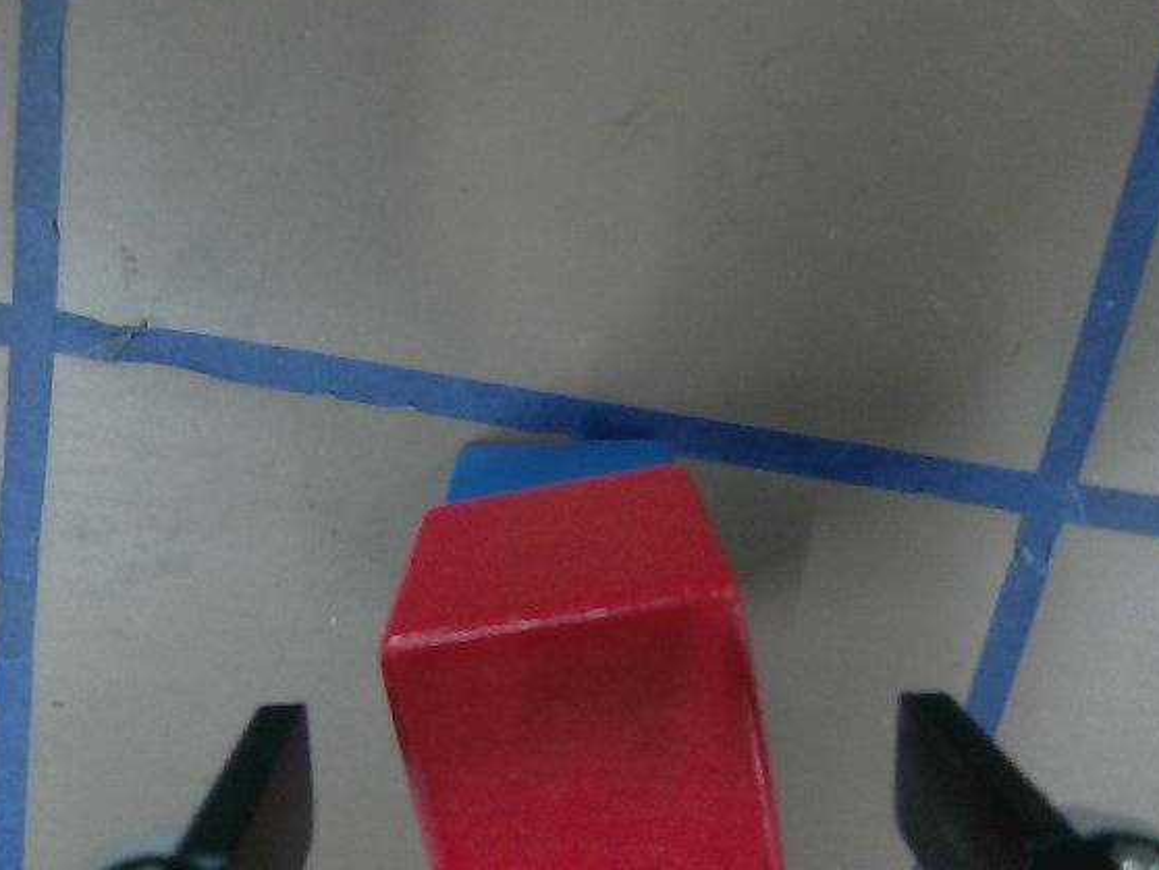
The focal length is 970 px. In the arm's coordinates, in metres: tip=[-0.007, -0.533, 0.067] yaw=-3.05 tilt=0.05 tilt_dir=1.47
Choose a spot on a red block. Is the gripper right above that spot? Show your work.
Red block: at (570, 661)
Spot straight below the gripper: (596, 719)
Error right in the image ≈ -0.005 m
Error up in the image ≈ 0.025 m
Image right, in the arm's axes = (cos(yaw), sin(yaw)) = (cos(-3.05), sin(-3.05)) = (-0.996, -0.091)
Image up, in the arm's axes = (-sin(yaw), cos(yaw)) = (0.091, -0.996)
Move = error right × image right + error up × image up = -0.005 × (-0.996, -0.091) + 0.025 × (0.091, -0.996) = (0.007, -0.024) m
Target = tip + move = (-0.007, -0.533) + (0.007, -0.024) = (0.000, -0.557) m
Length of the move = √(0.007² + (-0.024)²) = 0.025 m
Lined up (within 0.02 m)? 0.025 ≥ 0.02, so no
